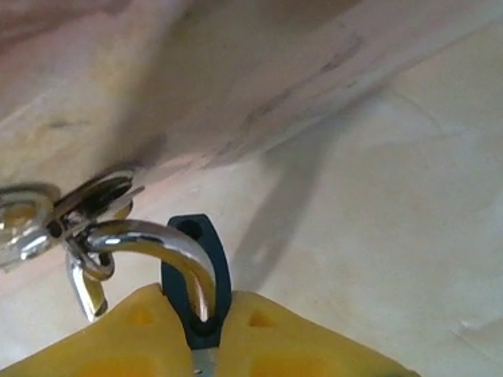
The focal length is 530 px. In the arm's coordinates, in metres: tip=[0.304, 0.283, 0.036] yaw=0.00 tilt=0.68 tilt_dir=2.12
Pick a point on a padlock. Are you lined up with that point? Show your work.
Padlock: at (194, 260)
Where the gripper would land if lowered vertically: (241, 294)
Error right in the picture ≈ 0.006 m, after correcting for the viewing angle (in raw pixels, the point is left of the landing spot)
Error up in the picture ≈ 0.013 m
Picture right, in the arm's axes = (cos(yaw), sin(yaw)) = (cos(0.00), sin(0.00)) = (1.000, 0.000)
Picture up, in the arm's axes = (-sin(yaw), cos(yaw)) = (0.000, 1.000)
Move = error right * picture right + error up * picture up = 0.006 * (1.000, 0.000) + 0.013 * (0.000, 1.000) = (0.006, 0.013) m
New position = tip + move = (0.304, 0.283) + (0.006, 0.013) = (0.310, 0.296) m
Distance to move = sqrt(0.006^2 + 0.013^2) = 0.014 m
Lined up (within 0.02 m)? 0.014 < 0.02, so yes
